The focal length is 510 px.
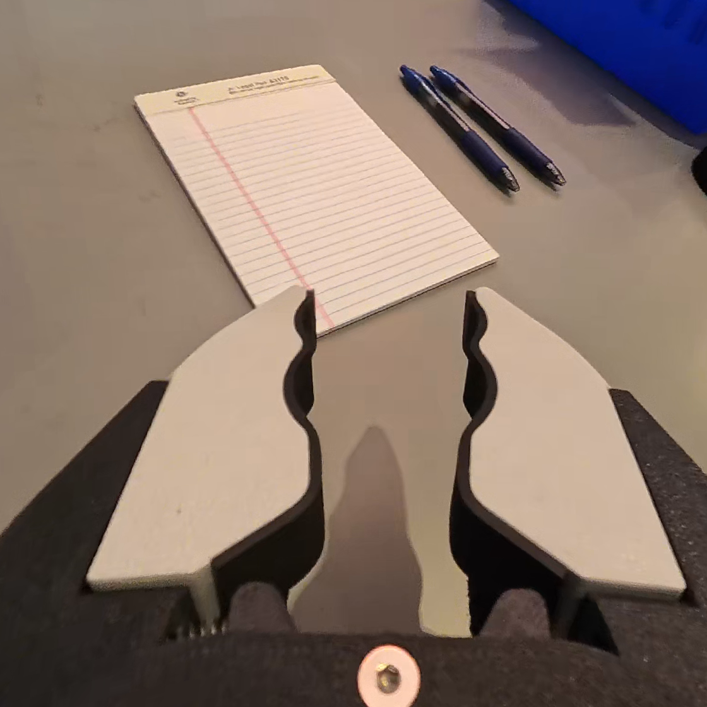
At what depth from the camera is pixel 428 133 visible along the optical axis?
0.32 metres

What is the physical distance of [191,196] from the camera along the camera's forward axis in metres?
0.27

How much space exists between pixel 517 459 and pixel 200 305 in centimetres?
18.8

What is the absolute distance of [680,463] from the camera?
0.08 m

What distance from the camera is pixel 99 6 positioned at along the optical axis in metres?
0.37

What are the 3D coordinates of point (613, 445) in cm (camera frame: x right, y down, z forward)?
(4.2, 1.5, 7.9)

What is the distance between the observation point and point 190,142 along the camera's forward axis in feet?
0.96

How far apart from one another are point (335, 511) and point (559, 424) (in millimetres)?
124

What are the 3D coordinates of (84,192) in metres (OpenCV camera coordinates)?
(-0.137, -0.084, 0.269)

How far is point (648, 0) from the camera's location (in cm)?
33.6

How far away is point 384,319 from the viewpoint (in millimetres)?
240

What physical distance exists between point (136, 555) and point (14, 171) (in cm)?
27.9

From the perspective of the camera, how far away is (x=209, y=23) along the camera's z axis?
0.37m

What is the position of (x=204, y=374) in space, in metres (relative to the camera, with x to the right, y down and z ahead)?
(-0.027, 0.003, 0.097)

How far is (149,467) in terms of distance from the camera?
0.261ft
